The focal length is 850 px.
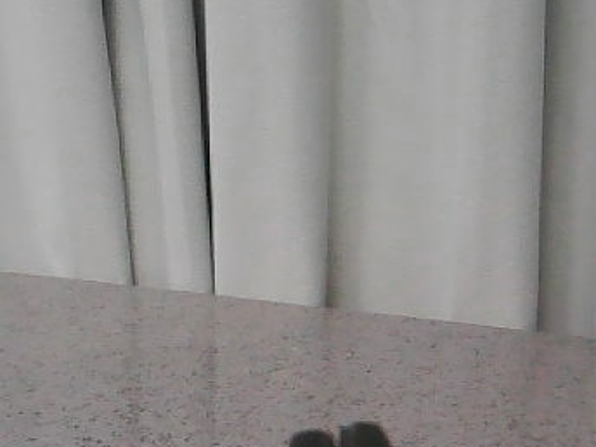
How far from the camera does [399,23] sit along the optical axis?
25.02 inches

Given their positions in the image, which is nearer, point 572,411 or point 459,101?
point 572,411

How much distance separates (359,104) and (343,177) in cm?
5.8

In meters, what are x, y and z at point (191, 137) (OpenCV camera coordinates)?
(-0.084, -0.068, 0.681)

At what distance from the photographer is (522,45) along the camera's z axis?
0.589 meters

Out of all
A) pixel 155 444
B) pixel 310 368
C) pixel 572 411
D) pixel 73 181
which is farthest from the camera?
pixel 73 181

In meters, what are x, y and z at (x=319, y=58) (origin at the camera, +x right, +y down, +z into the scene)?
(0.017, -0.125, 0.647)

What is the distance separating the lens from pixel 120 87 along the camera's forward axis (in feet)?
2.319

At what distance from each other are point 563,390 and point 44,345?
1.157 feet

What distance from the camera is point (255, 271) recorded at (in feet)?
2.257

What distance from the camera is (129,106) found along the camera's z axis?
0.706 metres

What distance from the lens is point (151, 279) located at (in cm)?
72.9

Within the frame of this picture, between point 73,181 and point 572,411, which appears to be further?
point 73,181

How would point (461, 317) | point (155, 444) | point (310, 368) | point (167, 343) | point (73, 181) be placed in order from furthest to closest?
point (73, 181), point (461, 317), point (167, 343), point (310, 368), point (155, 444)

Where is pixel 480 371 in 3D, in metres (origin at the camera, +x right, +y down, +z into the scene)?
(0.122, 0.099, 0.559)

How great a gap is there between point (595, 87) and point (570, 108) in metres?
0.021

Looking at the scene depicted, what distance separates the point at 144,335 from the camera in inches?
24.26

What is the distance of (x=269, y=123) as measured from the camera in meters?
0.656

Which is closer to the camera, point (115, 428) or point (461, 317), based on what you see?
point (115, 428)

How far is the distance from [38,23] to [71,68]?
44 millimetres

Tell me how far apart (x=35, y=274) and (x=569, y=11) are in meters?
0.490

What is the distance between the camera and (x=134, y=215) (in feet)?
2.381

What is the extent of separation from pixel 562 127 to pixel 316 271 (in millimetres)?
218
